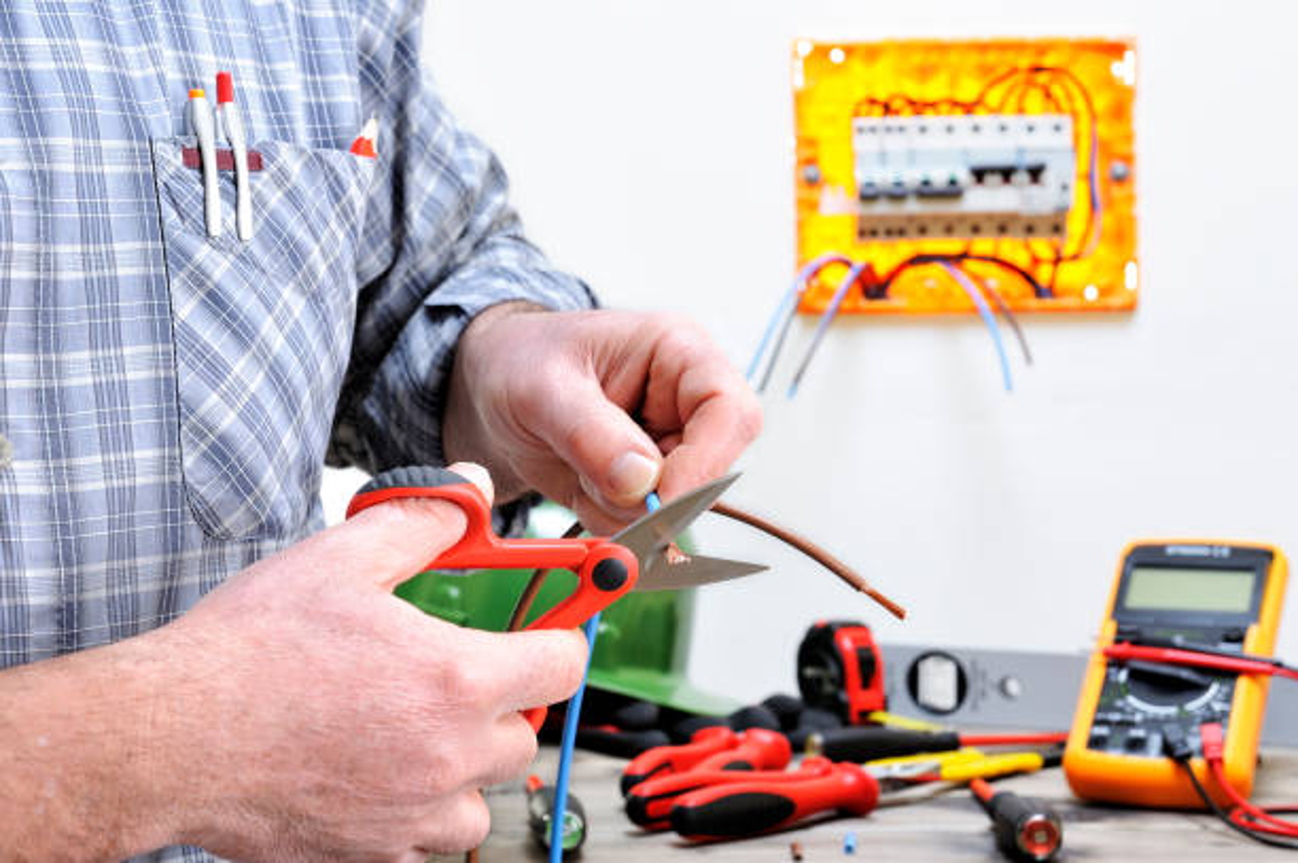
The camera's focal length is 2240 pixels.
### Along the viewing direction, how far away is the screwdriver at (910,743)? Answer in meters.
It's about 1.240 meters away.

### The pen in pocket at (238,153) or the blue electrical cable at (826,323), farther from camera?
The farther one is the blue electrical cable.

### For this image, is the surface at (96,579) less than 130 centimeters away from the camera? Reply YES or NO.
YES.

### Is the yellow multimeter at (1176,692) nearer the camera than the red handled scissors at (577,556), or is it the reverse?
The red handled scissors is closest.

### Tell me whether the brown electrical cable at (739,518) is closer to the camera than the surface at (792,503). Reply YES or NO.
YES.

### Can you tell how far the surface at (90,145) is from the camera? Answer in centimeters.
The surface at (90,145) sits about 89.6 centimeters away.

